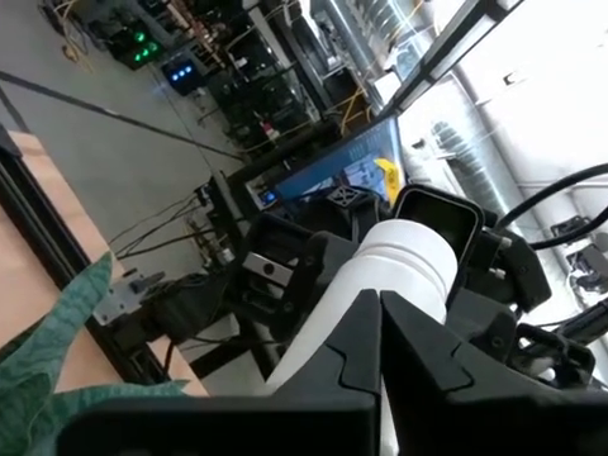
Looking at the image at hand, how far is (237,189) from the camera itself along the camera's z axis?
124.7 centimetres

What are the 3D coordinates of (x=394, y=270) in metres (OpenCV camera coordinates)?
(0.031, 0.015, 0.138)

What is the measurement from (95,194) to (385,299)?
2750 millimetres

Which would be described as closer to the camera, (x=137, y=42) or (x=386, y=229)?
(x=386, y=229)

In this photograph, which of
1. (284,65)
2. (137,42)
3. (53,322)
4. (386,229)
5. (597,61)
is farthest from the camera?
(284,65)

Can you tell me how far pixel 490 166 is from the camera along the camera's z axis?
3854 millimetres

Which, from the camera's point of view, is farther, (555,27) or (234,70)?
(234,70)

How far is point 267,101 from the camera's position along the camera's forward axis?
463.3 centimetres

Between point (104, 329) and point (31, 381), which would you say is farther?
point (104, 329)

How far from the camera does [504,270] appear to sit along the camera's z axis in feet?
0.89

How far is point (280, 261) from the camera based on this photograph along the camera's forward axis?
0.23 metres

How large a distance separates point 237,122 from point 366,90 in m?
1.50

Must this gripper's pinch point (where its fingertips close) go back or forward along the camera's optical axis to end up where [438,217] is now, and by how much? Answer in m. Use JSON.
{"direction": "forward", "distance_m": 0.117}

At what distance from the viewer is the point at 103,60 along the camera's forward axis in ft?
12.48

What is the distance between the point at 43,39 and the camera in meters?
3.01

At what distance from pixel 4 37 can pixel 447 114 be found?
347.6 centimetres

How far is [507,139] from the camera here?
3822 millimetres

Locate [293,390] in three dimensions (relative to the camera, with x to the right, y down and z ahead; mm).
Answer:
(-1, 24, 59)

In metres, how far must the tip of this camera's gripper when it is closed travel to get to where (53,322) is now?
0.24

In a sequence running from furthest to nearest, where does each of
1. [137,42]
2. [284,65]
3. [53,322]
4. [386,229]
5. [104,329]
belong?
[284,65] → [137,42] → [104,329] → [53,322] → [386,229]

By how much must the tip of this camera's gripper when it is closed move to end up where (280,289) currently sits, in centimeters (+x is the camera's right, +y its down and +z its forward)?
(-3.1, 1.3, 11.8)

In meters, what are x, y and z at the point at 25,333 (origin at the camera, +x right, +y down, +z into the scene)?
(-0.171, 0.065, 0.264)

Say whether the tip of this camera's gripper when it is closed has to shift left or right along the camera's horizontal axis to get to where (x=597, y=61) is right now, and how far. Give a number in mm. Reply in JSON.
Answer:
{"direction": "right", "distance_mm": 1813}

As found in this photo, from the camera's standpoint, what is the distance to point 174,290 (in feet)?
2.04

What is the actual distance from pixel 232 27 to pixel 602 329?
4627mm

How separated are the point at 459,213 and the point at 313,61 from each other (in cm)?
466.6

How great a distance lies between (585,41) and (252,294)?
10.061ft
